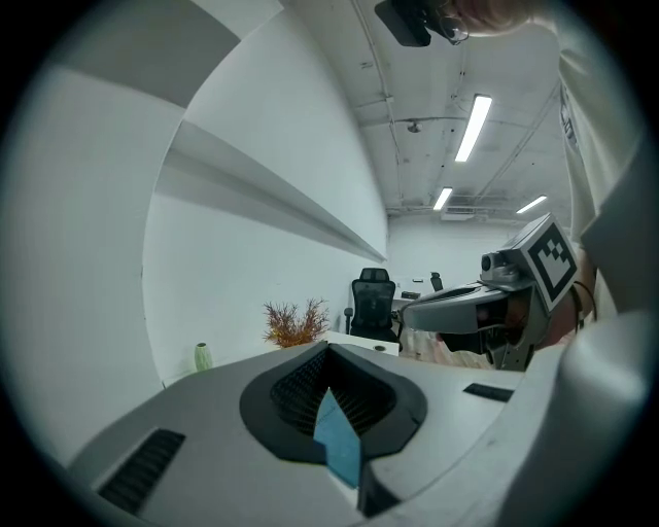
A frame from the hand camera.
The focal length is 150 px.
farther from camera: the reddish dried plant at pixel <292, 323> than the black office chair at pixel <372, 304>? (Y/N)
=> N.
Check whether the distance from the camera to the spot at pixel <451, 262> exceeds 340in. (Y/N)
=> N.
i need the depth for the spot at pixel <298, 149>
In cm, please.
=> 59.0
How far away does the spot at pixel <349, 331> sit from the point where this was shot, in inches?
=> 63.9
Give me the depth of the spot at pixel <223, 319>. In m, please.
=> 0.486
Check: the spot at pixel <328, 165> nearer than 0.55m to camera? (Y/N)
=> N.
